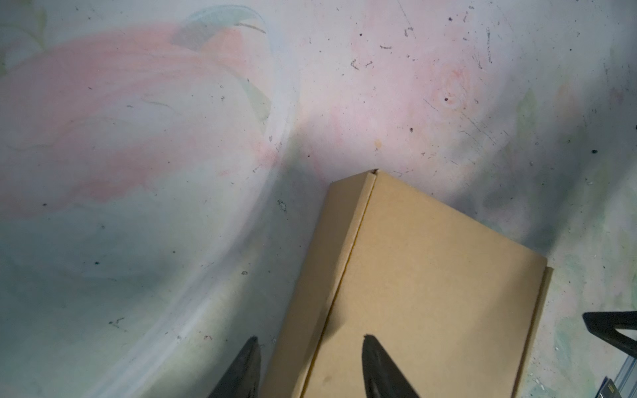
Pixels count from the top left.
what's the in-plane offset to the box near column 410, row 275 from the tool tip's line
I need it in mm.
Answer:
54 mm right and 9 mm up
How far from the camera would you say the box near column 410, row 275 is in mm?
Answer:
118 mm
